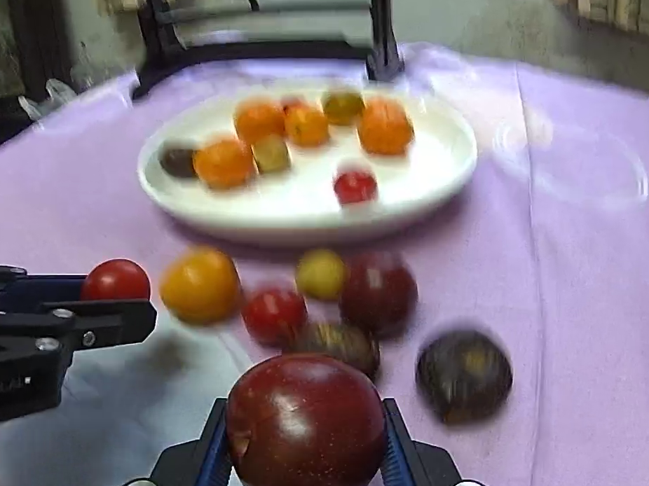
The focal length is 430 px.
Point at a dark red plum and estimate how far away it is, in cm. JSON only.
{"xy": [304, 433], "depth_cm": 9.2}
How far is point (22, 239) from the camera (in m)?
0.310
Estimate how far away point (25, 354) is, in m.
0.089
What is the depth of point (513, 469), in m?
0.153
